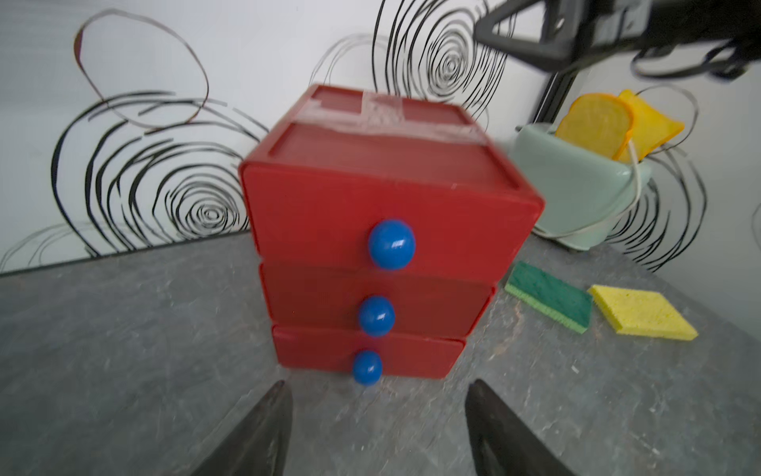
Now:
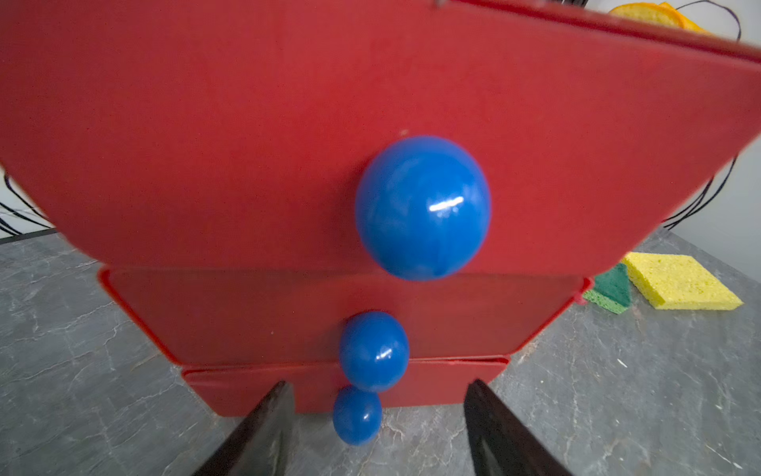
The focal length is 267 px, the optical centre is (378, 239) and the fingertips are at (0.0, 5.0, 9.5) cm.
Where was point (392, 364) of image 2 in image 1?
[385, 323]
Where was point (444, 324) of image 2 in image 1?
[417, 306]
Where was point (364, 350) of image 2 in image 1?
[370, 313]
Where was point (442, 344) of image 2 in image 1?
[419, 325]
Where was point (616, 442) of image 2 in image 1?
[556, 420]
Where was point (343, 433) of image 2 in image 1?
[357, 377]
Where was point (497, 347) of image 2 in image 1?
[454, 331]
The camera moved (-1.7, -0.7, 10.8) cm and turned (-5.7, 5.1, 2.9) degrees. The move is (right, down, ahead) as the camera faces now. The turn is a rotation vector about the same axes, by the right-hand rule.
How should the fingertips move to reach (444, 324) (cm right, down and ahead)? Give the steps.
In image 1: (417, 306)
Lens distortion: small
Without the rotation = (417, 306) rotated by (5.7, -5.1, -2.9) degrees = (395, 276)
Disparity in x = 395 − 444 = -49 px
Pixels from centre = 395 − 378 = 17 px
Depth = (focal length × move right − pixels from centre × move ahead) ÷ disparity = (267 × (-1.7) − 17 × 10.8) ÷ (-49) = (-453.9 − 183.6) ÷ (-49) = -637.5 ÷ (-49) = 13.0 cm
Right of the camera ≈ 3.2 cm
Down from the camera ≈ 3.9 cm
Offset = (right, down, depth) − fingertips = (3.2, 3.9, 13.0) − (0.0, 5.0, 9.5) = (3.2, -1.1, 3.5) cm
Between the fingers? no
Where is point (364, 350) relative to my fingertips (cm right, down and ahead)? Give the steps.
In image 1: (370, 313)
Lens distortion: small
Without the rotation = (370, 313) rotated by (5.7, -5.1, -2.9) degrees = (350, 286)
Disparity in y = 286 − 350 = -64 px
Pixels from centre = 286 − 239 = 47 px
Depth = (focal length × move down − pixels from centre × move ahead) ÷ disparity = (267 × (-0.7) − 47 × 10.8) ÷ (-64) = (-186.9 − 507.6) ÷ (-64) = -694.5 ÷ (-64) = 10.9 cm
Right of the camera ≈ -0.6 cm
Down from the camera ≈ 4.2 cm
Offset = (right, down, depth) − fingertips = (-0.6, 4.2, 10.9) − (0.0, 5.0, 9.5) = (-0.6, -0.8, 1.4) cm
Between the fingers? no
